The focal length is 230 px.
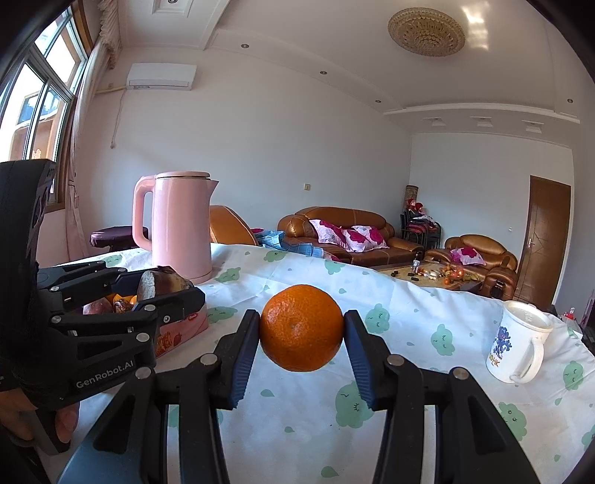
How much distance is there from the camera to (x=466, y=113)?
2372 mm

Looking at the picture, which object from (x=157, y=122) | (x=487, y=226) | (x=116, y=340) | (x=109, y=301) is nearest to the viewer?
(x=116, y=340)

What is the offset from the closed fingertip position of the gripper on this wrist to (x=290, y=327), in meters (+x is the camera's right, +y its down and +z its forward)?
(-0.006, -0.003, -0.024)

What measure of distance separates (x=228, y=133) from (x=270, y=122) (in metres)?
0.57

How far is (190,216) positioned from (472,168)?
14.813ft

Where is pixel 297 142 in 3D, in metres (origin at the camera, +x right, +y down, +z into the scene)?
(-0.034, -1.522, 2.777)

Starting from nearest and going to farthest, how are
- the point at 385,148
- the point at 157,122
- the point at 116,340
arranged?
1. the point at 116,340
2. the point at 157,122
3. the point at 385,148

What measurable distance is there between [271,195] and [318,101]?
1.61 meters

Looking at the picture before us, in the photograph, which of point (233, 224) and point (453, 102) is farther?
point (453, 102)

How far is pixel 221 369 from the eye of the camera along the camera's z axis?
7.0cm

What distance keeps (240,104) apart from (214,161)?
78.3cm

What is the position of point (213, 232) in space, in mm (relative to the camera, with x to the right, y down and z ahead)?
(-533, -147, 1326)

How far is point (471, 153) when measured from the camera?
300.3 cm

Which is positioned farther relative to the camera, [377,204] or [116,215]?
[377,204]

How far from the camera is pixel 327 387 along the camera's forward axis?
21.4 centimetres

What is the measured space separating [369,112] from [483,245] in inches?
114.79

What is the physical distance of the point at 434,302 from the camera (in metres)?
0.35

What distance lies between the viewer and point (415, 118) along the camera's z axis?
3.29 m

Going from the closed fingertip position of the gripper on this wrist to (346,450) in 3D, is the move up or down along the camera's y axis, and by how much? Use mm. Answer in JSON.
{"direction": "down", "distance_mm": 125}

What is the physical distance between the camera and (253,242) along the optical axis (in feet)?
4.53

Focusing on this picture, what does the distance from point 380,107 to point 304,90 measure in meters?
1.57

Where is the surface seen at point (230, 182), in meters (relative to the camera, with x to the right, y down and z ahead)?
(-0.805, -0.850, 2.467)

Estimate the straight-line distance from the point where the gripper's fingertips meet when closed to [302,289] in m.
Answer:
0.02

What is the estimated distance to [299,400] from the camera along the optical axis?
193 millimetres

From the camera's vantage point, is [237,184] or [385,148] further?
[385,148]

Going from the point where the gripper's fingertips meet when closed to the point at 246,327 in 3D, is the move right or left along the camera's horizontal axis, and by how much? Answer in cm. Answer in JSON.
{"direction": "left", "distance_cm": 2.5}

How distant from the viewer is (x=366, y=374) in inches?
2.78
